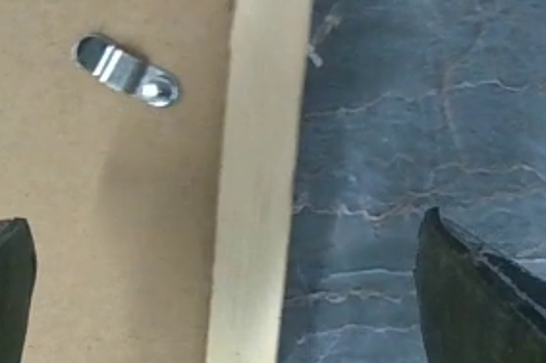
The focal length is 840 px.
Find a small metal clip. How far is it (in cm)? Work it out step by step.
Position in the image: (124, 72)
Endpoints: (76, 43), (176, 101)
Span in pixels = sqrt((176 - 76)**2 + (101 - 43)**2) = 116 px
True span ~ 2.5 cm
Depth = focal length * true span / span in pixels = 840 * 2.5 / 116 = 18.1 cm
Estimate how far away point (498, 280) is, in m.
0.108
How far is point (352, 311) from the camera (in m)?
0.190
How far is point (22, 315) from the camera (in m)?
0.139
